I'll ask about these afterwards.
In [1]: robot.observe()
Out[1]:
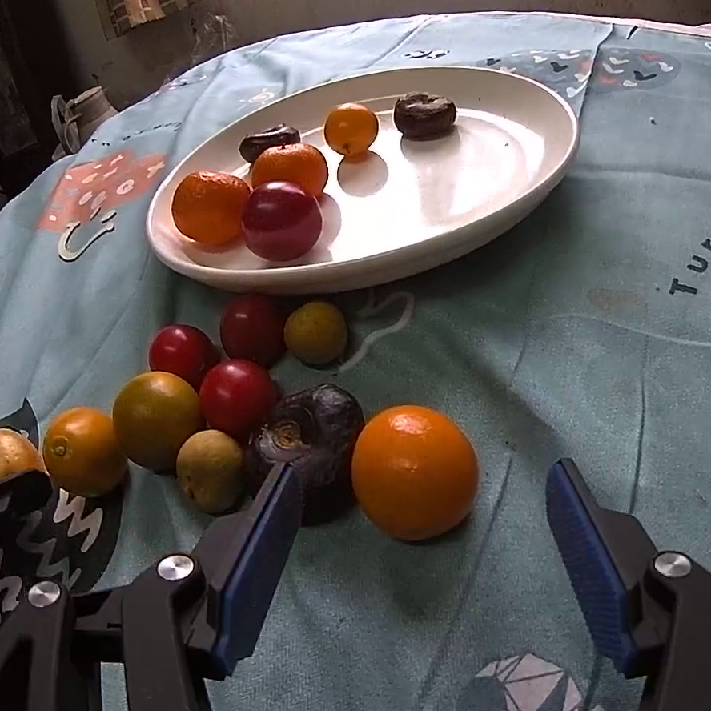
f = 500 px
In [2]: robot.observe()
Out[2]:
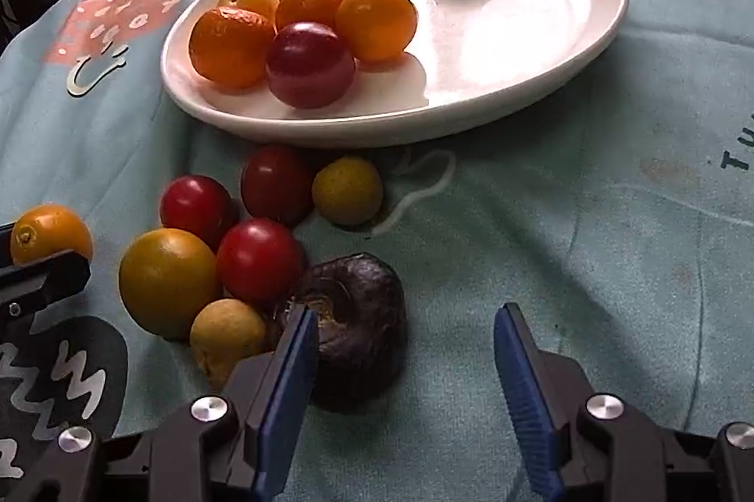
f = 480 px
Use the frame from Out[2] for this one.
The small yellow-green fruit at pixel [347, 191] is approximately 0.03 meters in width.
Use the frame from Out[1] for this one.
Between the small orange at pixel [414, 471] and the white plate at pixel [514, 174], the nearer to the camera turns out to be the small orange.
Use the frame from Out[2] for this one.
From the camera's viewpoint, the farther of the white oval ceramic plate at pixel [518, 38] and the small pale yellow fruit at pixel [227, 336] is the white oval ceramic plate.
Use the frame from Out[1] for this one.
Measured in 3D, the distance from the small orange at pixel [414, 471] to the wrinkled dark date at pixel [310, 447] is 0.04 meters.
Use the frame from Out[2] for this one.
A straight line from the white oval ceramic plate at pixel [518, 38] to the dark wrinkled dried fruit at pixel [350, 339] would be 0.17 meters long.
